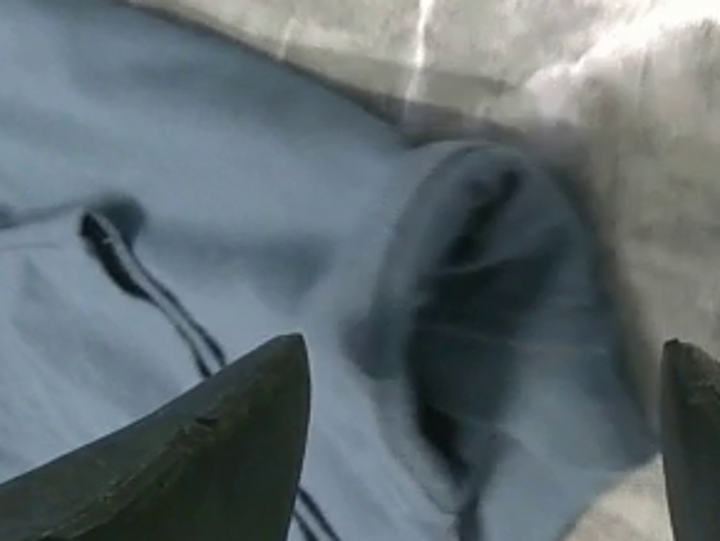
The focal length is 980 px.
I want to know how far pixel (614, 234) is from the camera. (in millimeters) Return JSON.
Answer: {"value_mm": 153}
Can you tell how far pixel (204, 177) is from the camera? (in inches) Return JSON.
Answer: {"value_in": 8.8}
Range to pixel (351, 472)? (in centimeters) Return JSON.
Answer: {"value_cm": 23.4}
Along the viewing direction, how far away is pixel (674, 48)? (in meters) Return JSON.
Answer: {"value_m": 0.127}
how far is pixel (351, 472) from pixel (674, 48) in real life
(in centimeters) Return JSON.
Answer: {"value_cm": 13.9}
